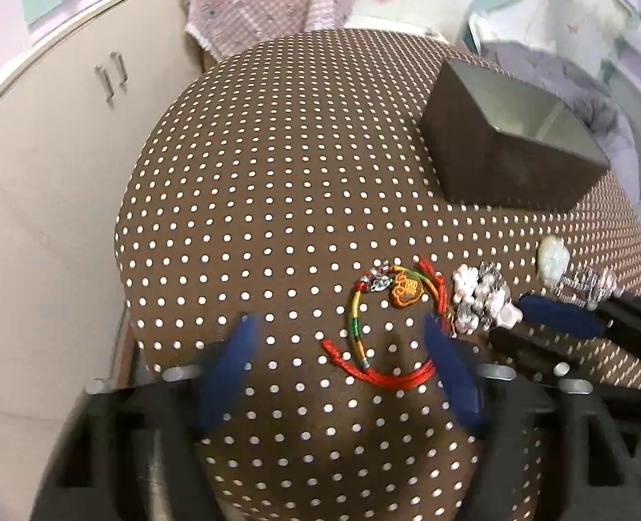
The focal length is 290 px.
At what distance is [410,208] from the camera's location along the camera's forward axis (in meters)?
0.16

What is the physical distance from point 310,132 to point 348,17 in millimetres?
1315

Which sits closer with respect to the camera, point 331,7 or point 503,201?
point 503,201

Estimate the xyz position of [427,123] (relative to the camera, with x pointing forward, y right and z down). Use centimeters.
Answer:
(19.2, 7.9, -10.1)

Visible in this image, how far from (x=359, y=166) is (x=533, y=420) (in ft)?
0.53

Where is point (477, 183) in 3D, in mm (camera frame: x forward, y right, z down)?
(159, 96, -46)

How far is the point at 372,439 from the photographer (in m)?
0.11

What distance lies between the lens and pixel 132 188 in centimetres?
15.5

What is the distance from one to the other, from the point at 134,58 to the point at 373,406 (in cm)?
86.6

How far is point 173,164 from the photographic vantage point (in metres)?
0.17

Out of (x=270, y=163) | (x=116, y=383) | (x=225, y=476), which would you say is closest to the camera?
(x=225, y=476)

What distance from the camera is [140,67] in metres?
0.55

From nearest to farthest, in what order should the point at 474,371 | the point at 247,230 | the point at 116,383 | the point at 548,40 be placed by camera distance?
1. the point at 474,371
2. the point at 247,230
3. the point at 116,383
4. the point at 548,40

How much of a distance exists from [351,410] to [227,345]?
2.33 inches

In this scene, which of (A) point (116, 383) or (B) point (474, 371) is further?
(A) point (116, 383)

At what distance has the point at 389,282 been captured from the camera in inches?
5.52

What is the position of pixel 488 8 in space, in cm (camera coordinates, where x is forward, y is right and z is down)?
(95.0, 89.3, -135.2)

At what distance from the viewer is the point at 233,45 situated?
78.5 centimetres

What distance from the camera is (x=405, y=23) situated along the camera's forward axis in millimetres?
1180

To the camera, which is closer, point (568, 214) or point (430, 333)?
point (430, 333)

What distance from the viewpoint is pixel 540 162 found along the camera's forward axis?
0.464ft

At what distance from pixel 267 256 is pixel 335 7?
3.036ft

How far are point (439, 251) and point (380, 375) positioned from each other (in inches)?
2.91
